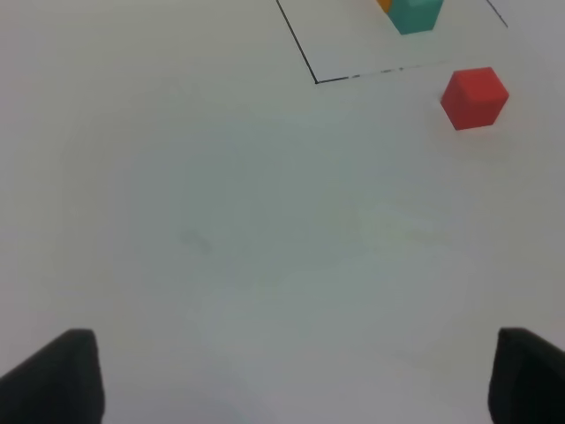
How far is the red block near [475, 96] from the end of the gripper fingers?
1. 9 in
2. 54 in
3. 29 in
4. 16 in
4
